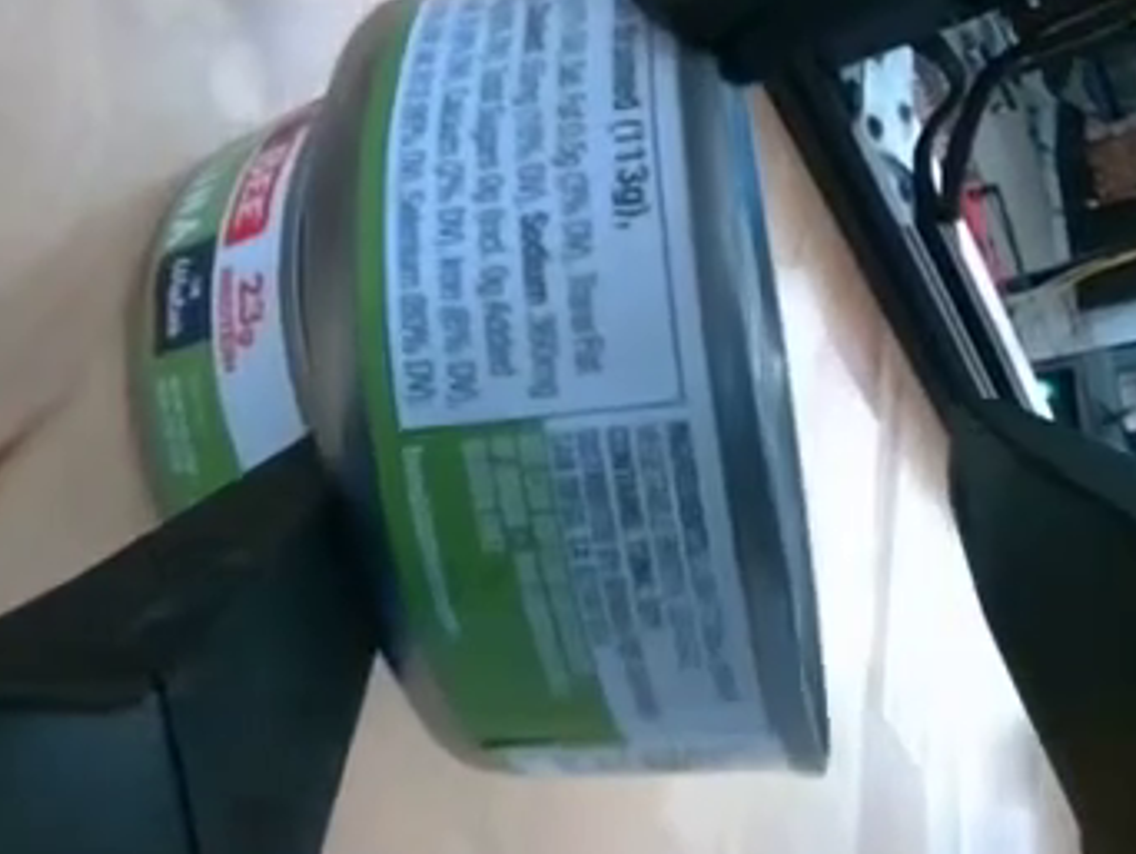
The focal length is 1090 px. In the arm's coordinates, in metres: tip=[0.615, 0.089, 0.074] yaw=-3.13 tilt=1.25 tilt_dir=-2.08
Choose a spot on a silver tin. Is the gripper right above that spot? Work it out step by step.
Silver tin: at (533, 393)
Where the gripper would land: (203, 582)
Error right in the picture ~ -0.030 m (as if seen from straight overhead; perspective puts the point's pixel right of the landing spot)
Error up in the picture ~ -0.008 m (as if seen from straight overhead; perspective puts the point's pixel above the landing spot)
Picture right, in the arm's axes = (cos(yaw), sin(yaw)) = (cos(-3.13), sin(-3.13)) = (-1.000, -0.012)
Picture up, in the arm's axes = (-sin(yaw), cos(yaw)) = (0.012, -1.000)
Move = error right * picture right + error up * picture up = -0.030 * (-1.000, -0.012) + (-0.008) * (0.012, -1.000) = (0.030, 0.008) m
Target = tip + move = (0.615, 0.089) + (0.030, 0.008) = (0.645, 0.097) m
Distance to move = sqrt(0.030**2 + 0.008**2) = 0.031 m
Lined up (within 0.02 m)? 0.031 >= 0.02, so no
